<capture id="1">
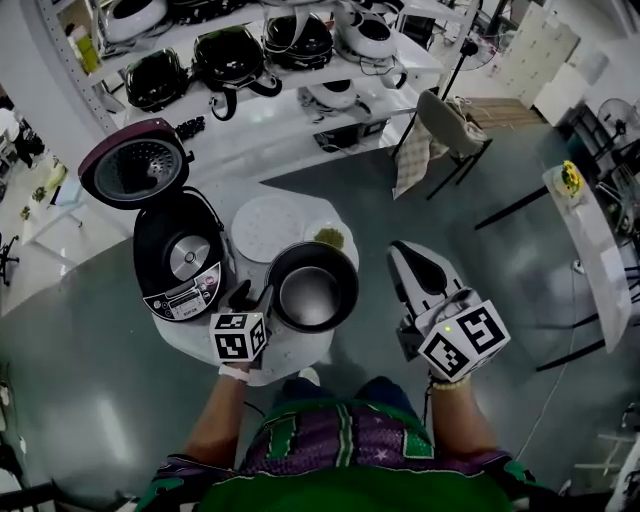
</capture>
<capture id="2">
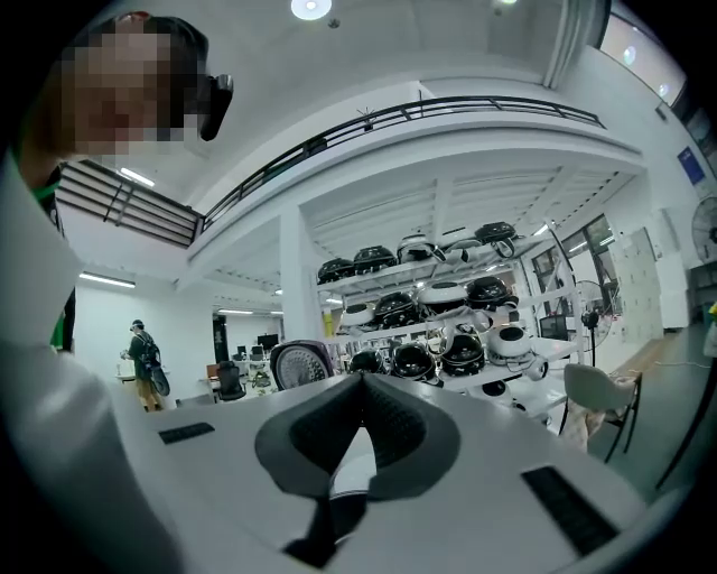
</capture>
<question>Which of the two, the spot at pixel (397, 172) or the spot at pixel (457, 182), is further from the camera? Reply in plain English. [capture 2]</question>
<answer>The spot at pixel (457, 182) is farther.</answer>
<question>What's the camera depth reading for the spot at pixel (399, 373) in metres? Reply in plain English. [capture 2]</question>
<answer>Around 1.17 m.</answer>
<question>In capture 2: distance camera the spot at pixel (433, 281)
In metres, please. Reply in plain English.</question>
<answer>It's about 1.65 m away.</answer>
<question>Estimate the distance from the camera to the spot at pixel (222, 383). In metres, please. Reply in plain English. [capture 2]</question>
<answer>The camera is 2.81 m from the spot at pixel (222, 383).</answer>
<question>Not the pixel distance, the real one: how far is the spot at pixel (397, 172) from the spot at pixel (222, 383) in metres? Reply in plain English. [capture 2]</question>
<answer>Close to 4.75 m.</answer>
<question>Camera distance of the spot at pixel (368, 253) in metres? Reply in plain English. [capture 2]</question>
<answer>1.21 m.</answer>
